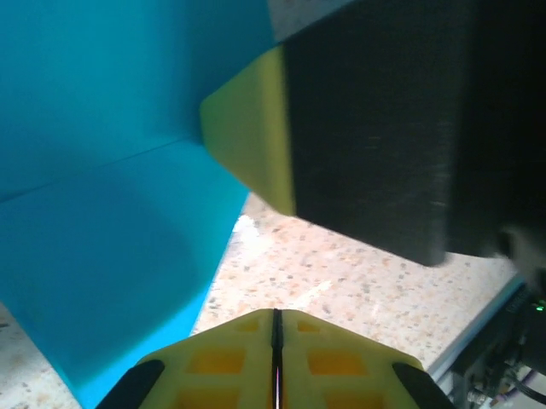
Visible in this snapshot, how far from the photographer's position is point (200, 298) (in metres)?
0.113

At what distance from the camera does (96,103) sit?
3.26 inches

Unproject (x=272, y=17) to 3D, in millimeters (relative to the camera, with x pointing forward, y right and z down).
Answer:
(103, 0, -59)

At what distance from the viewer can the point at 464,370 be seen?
0.248 m

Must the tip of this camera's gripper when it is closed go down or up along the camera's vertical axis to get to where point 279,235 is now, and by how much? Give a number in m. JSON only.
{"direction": "up", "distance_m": 0.022}

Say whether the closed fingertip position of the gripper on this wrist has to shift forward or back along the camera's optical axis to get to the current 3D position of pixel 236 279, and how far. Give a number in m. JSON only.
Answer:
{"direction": "forward", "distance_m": 0.027}

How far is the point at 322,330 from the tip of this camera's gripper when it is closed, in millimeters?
21

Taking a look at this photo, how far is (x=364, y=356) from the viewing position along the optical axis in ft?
0.213

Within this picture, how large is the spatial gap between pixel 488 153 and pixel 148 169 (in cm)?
8.3

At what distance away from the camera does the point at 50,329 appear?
89mm

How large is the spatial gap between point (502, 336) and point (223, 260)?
10.77 inches

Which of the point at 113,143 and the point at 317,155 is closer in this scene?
the point at 317,155

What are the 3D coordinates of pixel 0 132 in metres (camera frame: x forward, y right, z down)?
(0.074, -0.061, -0.016)

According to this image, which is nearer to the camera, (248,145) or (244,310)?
(248,145)

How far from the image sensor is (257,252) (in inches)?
4.80

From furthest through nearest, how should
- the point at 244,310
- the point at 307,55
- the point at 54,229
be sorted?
the point at 244,310
the point at 54,229
the point at 307,55

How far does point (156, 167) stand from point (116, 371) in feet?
0.212

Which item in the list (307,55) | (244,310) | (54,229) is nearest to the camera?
(307,55)

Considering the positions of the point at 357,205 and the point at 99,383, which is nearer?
the point at 357,205

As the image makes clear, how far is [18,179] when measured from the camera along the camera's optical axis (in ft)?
0.255

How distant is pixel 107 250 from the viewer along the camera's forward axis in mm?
93

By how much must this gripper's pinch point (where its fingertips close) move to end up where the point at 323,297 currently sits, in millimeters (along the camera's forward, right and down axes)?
(55, 21, 8)

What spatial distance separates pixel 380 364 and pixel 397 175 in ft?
0.118

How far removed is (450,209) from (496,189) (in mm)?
12

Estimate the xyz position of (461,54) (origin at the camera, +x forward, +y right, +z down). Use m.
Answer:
(0.053, 0.031, -0.024)

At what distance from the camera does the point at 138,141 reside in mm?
90
